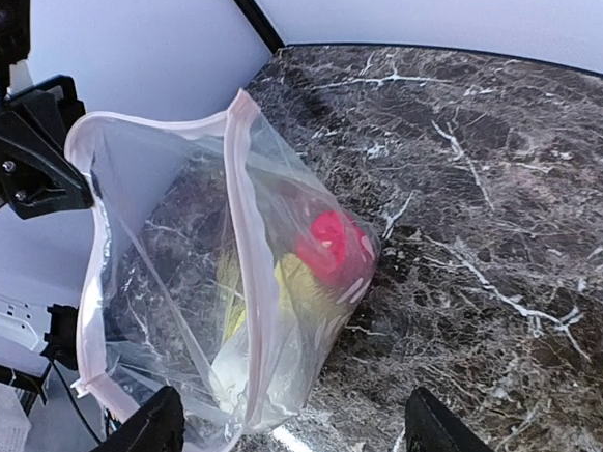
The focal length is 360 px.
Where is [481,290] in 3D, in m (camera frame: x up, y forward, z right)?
(-0.067, 0.334, 0.188)

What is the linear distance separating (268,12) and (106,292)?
0.788m

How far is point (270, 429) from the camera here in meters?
0.360

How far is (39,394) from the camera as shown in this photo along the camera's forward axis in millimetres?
595

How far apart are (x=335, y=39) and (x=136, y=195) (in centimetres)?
69.3

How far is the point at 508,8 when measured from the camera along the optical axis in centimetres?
40.7

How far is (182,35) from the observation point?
2.150ft

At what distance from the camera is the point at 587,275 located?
0.281 metres

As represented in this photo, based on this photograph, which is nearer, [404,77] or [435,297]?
[435,297]

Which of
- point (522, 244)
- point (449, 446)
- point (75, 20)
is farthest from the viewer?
point (75, 20)

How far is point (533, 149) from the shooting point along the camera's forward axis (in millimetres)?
373

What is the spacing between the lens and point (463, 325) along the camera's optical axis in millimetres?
327

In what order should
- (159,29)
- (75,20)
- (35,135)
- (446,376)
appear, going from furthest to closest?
(159,29), (75,20), (446,376), (35,135)

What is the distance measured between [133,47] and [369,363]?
686mm

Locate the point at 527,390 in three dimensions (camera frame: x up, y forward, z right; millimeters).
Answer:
(-154, 264, 215)

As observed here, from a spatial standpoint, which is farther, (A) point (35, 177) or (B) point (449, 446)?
(A) point (35, 177)

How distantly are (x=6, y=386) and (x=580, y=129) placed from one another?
1217 mm

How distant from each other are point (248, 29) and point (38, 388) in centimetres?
98.2

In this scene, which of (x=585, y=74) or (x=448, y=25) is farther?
(x=448, y=25)

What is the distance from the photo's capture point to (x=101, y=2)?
0.506 m

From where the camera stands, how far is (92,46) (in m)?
0.530

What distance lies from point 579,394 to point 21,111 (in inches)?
18.96

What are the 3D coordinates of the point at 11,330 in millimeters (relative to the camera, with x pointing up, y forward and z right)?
(-146, 366, -404)
